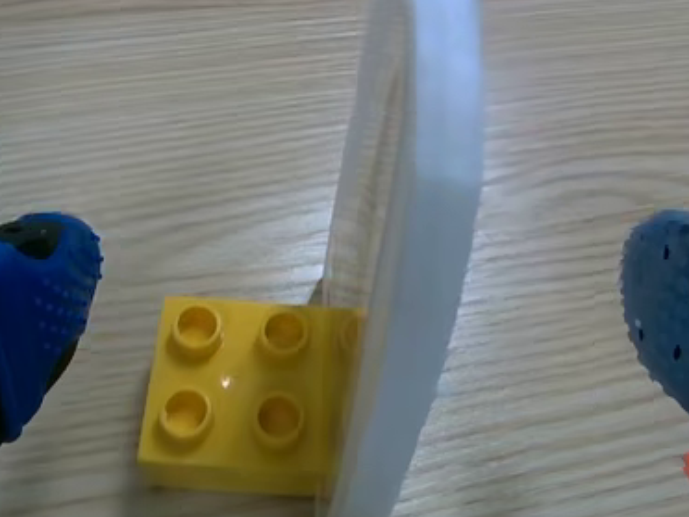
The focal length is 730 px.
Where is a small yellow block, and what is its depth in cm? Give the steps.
Position in the image: (247, 377)
Opposite edges: (239, 490), (256, 302)
Size in the image = √((256 − 239)² + (490 − 302)²) = 189 px
True size ≈ 3.4 cm
Depth = focal length × true size ÷ size in the image = 730 × 3.4 ÷ 189 = 13.1 cm
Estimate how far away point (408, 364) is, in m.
0.067
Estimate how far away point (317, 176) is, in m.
0.181
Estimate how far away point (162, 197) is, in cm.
17.3
